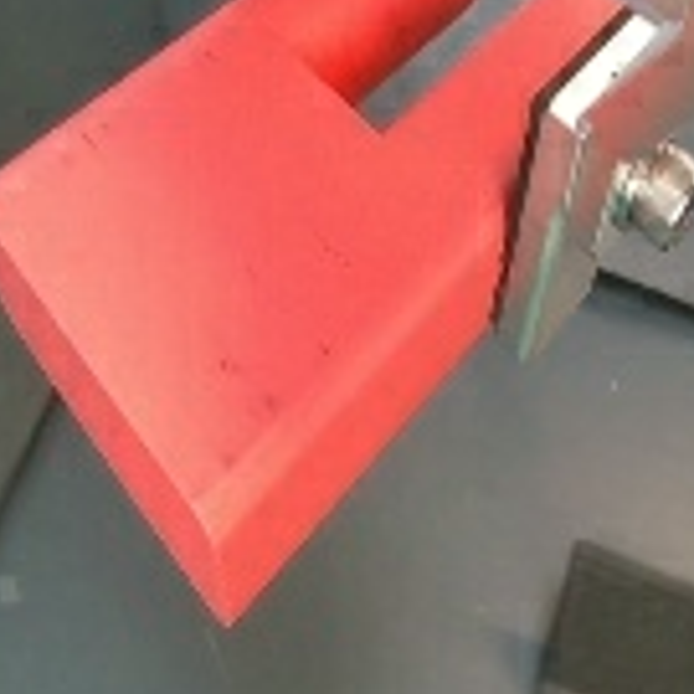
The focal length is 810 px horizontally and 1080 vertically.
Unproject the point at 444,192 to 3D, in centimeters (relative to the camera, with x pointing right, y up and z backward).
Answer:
(1.6, 1.9, -13.0)

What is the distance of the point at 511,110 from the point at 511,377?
22.1 cm

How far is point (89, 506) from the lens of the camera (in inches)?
12.17

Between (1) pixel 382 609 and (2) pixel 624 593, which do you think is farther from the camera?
(1) pixel 382 609

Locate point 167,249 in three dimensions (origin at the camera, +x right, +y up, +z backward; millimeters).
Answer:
(-27, 11, -121)

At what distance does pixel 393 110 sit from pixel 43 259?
27.4 cm

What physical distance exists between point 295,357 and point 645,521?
255mm

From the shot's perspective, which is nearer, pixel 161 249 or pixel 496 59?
pixel 161 249

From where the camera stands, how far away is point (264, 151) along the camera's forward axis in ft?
0.432

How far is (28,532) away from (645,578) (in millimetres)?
224

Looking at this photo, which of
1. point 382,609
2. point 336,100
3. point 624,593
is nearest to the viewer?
point 336,100

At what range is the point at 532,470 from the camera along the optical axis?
33.4cm

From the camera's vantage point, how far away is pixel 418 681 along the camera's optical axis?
29.3 cm

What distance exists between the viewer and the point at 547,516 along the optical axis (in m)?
0.326

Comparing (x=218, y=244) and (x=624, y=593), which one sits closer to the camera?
(x=218, y=244)

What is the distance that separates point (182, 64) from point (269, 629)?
7.62 inches

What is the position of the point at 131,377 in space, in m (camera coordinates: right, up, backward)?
(-0.029, -0.003, -0.110)

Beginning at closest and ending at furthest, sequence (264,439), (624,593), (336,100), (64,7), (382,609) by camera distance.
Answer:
(264,439) < (336,100) < (624,593) < (382,609) < (64,7)

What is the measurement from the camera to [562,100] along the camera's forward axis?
11.3 cm

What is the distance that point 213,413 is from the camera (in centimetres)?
10.8

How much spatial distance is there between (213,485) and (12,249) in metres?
0.044

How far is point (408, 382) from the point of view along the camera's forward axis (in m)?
0.127

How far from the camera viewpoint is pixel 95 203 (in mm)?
124
